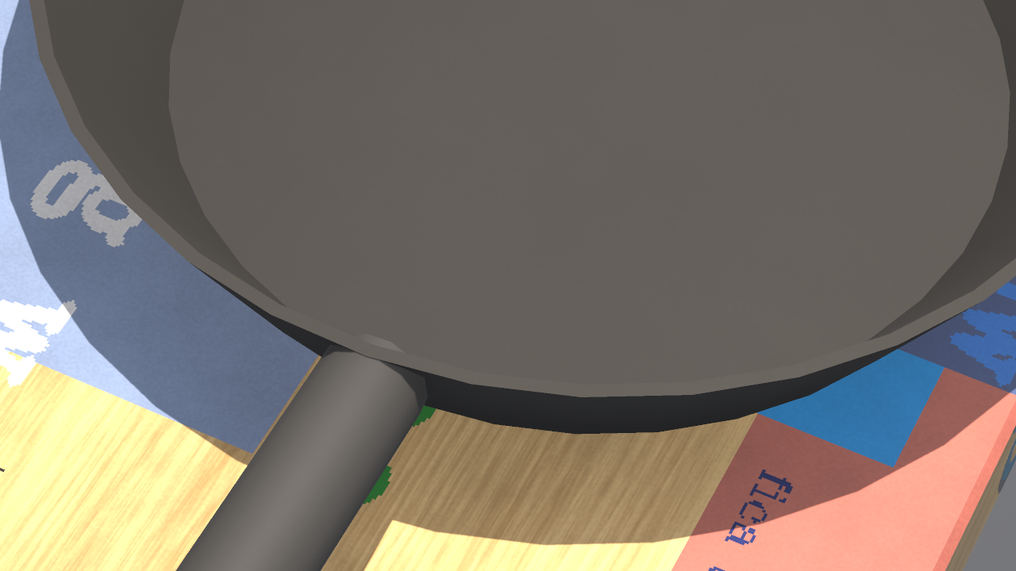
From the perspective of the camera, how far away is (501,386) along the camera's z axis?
23.88 inches

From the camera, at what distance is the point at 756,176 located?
0.694 m

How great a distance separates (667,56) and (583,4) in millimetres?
24

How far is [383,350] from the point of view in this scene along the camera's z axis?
0.611m

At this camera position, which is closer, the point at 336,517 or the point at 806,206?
the point at 336,517

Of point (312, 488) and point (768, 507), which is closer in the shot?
point (312, 488)

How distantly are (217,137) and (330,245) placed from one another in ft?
0.129

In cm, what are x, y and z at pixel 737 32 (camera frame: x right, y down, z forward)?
(5.1, -5.7, 72.1)

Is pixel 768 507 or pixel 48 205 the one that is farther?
pixel 48 205

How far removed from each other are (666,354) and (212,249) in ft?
0.314

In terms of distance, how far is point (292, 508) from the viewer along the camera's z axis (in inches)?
22.83

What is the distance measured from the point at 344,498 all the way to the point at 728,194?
0.460 ft

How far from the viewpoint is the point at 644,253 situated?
68.0 cm

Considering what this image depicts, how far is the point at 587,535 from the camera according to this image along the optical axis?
64.0 centimetres

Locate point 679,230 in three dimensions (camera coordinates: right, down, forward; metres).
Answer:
(0.036, -0.012, 0.685)

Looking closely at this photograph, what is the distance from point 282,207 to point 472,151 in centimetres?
4.4

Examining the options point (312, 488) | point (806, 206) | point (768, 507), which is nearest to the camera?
point (312, 488)

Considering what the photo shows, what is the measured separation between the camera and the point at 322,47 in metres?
0.715

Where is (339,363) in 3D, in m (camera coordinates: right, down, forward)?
(-0.032, 0.015, 0.610)

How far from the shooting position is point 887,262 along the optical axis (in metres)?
0.680

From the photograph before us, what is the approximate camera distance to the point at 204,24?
0.718 metres

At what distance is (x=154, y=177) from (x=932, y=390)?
167 mm

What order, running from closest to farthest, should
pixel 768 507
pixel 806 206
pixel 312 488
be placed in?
pixel 312 488
pixel 768 507
pixel 806 206
